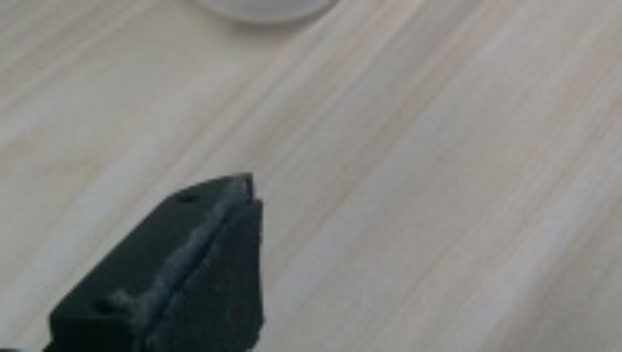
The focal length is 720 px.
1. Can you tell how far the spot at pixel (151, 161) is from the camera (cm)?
The depth is 17.3 cm.
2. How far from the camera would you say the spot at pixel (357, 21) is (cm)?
Maybe 19.0 cm.
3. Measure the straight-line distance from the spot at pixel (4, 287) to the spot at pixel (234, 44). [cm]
That's roughly 7.6 cm.
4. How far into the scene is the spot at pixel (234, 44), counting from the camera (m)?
I'd estimate 0.189 m.
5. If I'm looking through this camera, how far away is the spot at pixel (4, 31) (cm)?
19.6 cm.
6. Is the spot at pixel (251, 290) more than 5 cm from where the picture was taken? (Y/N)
Y
